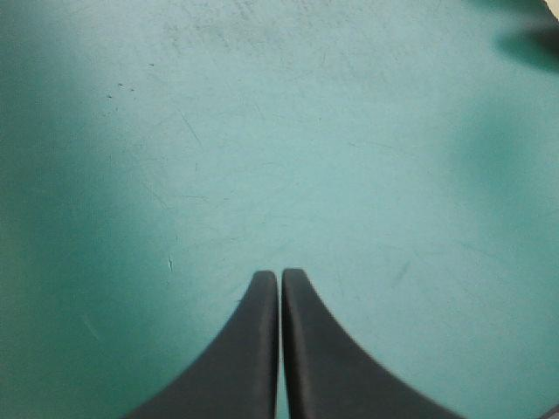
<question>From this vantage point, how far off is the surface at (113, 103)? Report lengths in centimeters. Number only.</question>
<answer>31.1</answer>
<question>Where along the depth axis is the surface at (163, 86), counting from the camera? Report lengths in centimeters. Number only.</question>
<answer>32.2</answer>
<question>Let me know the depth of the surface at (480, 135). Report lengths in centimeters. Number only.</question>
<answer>32.1</answer>
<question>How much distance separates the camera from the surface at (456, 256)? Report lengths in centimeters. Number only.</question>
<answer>27.5</answer>
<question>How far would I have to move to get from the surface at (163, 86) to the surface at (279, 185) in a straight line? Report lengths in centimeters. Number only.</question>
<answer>11.7</answer>
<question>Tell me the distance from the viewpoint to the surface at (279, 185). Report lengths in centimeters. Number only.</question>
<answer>29.0</answer>
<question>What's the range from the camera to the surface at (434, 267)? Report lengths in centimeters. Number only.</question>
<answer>27.0</answer>
